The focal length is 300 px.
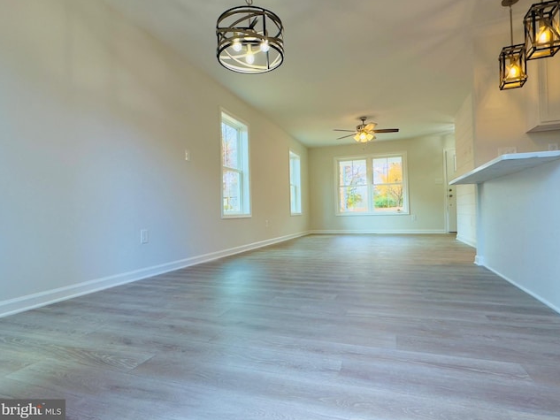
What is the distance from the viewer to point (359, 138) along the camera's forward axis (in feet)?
18.6

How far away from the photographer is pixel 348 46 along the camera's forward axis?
335cm

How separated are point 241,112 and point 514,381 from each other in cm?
471

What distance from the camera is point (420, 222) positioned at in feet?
25.4

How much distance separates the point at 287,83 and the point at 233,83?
769 mm

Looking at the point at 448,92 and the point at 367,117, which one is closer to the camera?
the point at 448,92

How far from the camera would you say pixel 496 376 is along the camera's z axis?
1052mm

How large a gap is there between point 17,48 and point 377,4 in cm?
280

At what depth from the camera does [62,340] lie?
144cm

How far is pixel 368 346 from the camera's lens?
132 centimetres

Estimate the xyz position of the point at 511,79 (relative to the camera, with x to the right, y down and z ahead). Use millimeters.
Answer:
(1919, -1084, 2496)

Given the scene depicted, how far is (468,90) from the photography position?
4561mm

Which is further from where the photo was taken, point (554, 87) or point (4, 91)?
point (554, 87)

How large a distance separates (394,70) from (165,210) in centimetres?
335

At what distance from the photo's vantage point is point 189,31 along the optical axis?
3.03 m

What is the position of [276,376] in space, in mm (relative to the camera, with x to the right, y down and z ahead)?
(-13, 600, 1086)

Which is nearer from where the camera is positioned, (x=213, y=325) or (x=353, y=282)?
(x=213, y=325)

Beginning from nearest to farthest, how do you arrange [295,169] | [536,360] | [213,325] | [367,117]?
[536,360] → [213,325] → [367,117] → [295,169]

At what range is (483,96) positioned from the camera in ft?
10.7

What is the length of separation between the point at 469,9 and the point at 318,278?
2817 millimetres

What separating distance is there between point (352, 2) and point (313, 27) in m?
0.46

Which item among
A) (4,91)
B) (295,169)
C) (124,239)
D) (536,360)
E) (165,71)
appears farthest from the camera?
(295,169)

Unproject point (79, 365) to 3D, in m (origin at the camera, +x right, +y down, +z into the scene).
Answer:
(-0.80, 0.62, 1.19)
